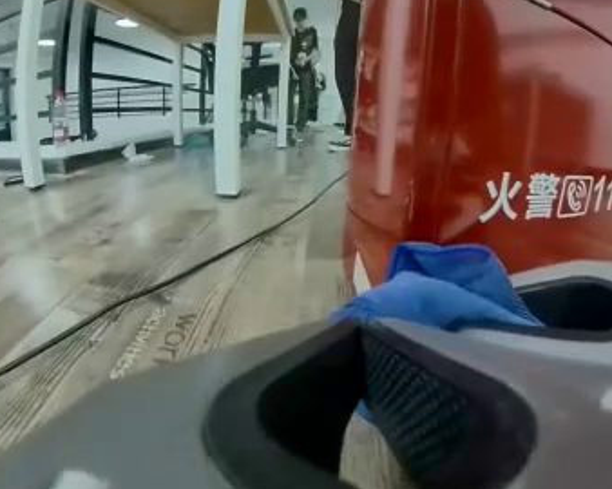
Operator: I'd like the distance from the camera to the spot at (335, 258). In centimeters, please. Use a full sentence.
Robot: From the lens, the spot at (335, 258) is about 40.8 cm away.
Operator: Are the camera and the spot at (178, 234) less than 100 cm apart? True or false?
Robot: true
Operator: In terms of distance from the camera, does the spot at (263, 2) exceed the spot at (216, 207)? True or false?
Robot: true
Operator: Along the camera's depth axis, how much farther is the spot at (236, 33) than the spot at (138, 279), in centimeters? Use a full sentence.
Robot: The additional distance from the camera to the spot at (236, 33), beyond the spot at (138, 279), is 15.5 cm.
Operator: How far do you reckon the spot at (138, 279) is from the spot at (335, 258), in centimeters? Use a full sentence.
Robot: The direct distance between the spot at (138, 279) and the spot at (335, 258) works out to 26.9 cm.
